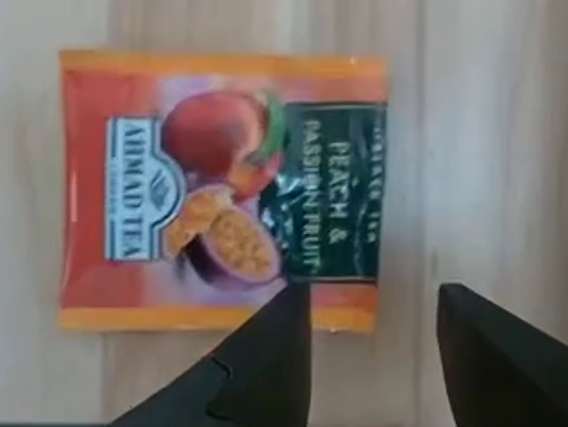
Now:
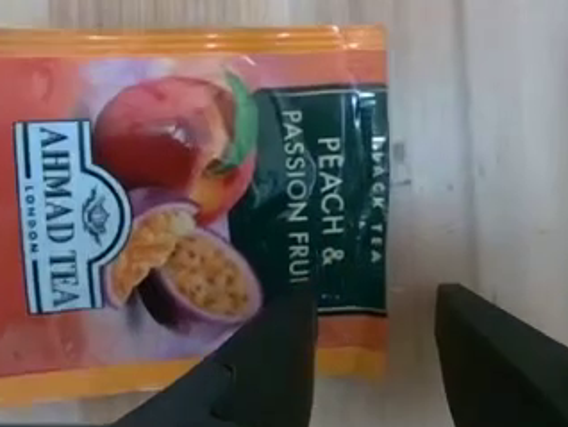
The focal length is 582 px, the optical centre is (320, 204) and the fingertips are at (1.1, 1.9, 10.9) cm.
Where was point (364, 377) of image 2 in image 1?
[359, 332]
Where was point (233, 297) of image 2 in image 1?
[257, 261]
